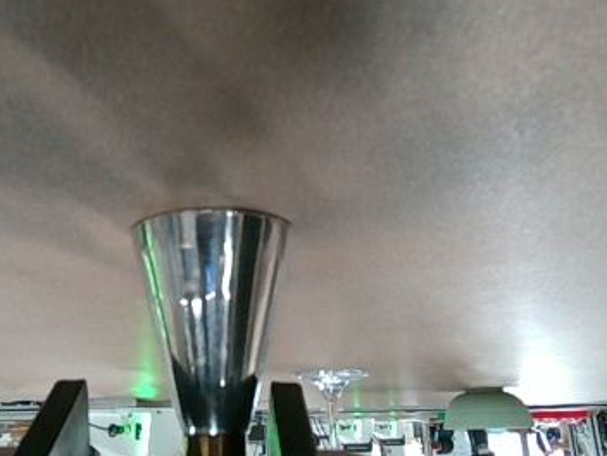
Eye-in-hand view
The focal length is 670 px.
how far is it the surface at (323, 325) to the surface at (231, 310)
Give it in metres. Straight line: 0.184 metres.
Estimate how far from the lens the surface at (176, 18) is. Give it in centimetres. It's about 7.8 centimetres away.
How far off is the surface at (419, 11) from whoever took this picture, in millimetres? Approximately 81 millimetres.
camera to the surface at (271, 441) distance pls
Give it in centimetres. Maybe 14.1 centimetres.
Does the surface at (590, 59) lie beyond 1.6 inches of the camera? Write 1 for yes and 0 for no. 1
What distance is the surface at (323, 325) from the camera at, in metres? 0.331 metres or so.
